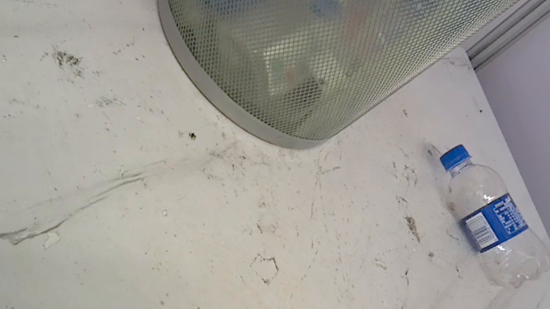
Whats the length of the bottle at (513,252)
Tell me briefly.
Around 6.6 inches long.
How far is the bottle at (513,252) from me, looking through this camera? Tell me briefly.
Somewhere near 21.6 inches.
